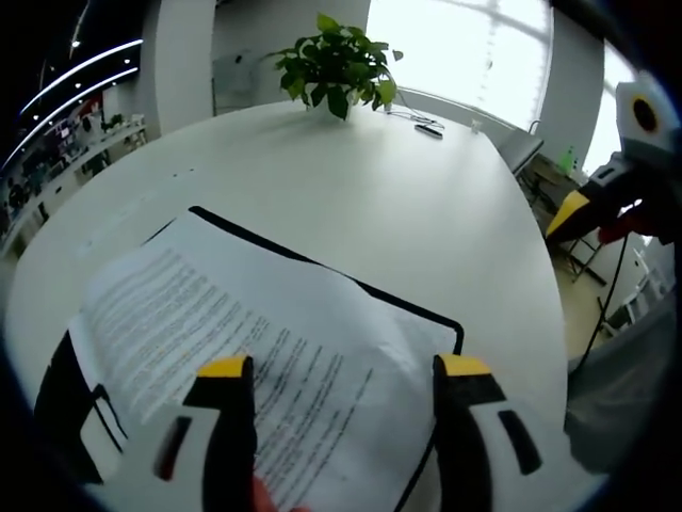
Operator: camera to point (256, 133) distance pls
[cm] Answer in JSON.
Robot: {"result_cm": 48}
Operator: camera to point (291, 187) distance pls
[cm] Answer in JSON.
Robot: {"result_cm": 28}
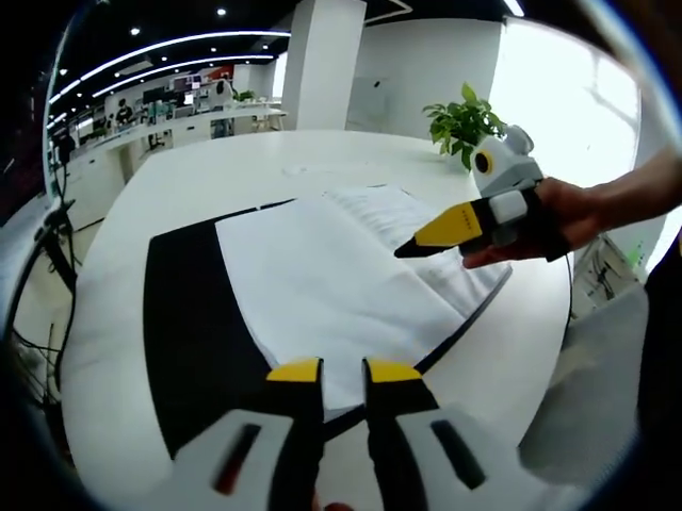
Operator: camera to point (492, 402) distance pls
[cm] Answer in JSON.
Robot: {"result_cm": 14}
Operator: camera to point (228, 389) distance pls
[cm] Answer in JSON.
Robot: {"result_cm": 13}
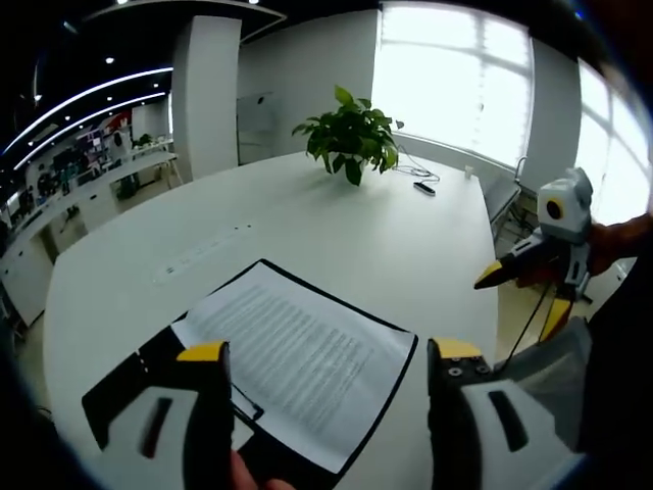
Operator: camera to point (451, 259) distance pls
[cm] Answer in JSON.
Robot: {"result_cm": 45}
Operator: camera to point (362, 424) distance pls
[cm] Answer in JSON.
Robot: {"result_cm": 17}
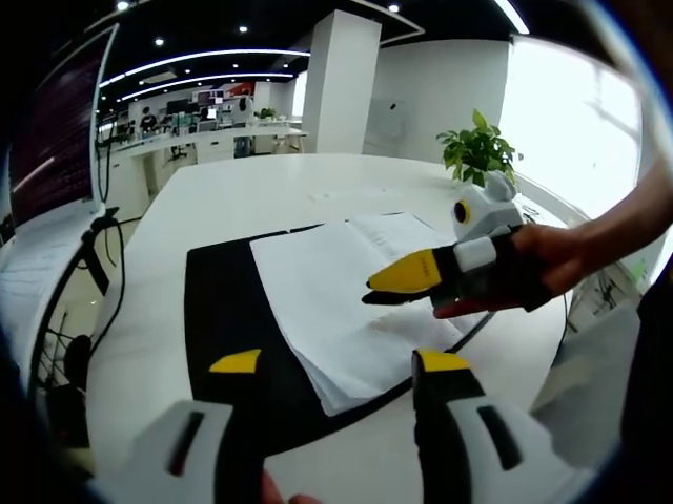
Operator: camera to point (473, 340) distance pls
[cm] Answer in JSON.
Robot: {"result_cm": 23}
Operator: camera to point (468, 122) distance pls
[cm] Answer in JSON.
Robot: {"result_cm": 196}
